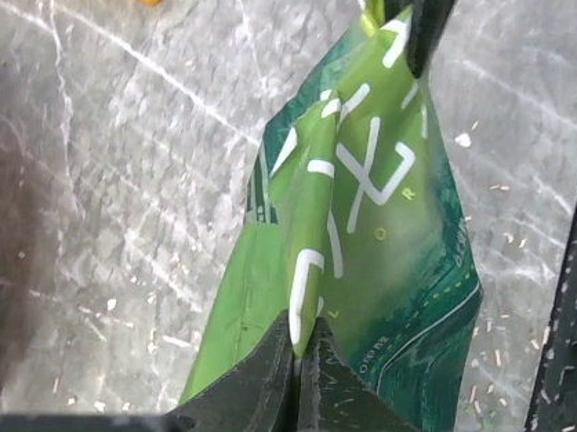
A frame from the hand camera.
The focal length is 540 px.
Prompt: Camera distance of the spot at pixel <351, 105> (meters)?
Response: 0.145 meters.

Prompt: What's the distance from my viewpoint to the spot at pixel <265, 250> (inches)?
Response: 6.8 inches.

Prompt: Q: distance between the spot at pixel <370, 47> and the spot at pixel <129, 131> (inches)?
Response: 11.0 inches.

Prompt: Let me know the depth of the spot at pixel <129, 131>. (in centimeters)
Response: 39.3 centimeters.

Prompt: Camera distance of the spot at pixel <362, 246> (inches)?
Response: 6.2 inches.

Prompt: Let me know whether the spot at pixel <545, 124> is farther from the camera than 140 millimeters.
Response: Yep.

